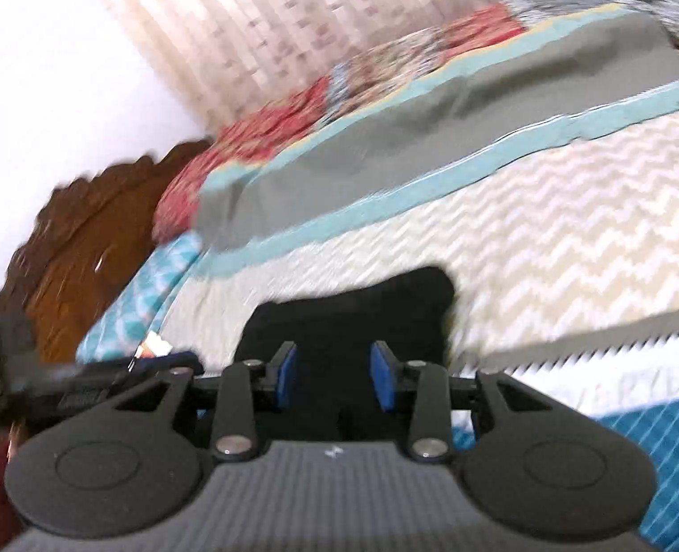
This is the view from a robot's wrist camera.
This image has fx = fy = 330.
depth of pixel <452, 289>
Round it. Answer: 31 centimetres
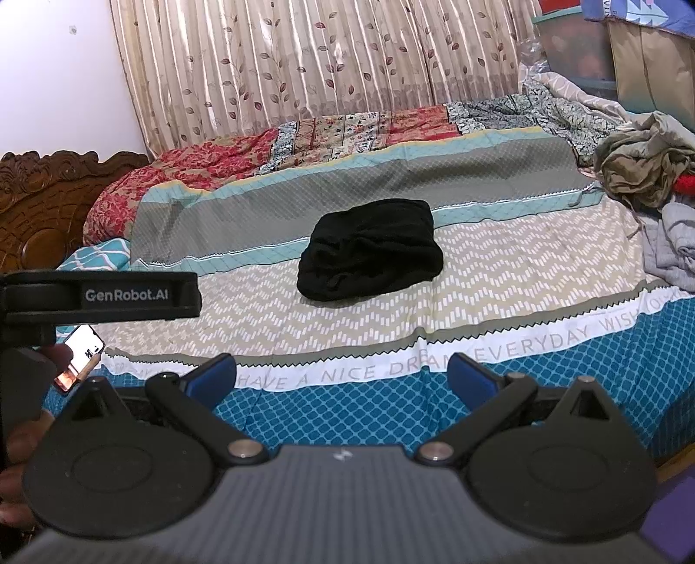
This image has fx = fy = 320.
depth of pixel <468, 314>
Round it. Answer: 36 centimetres
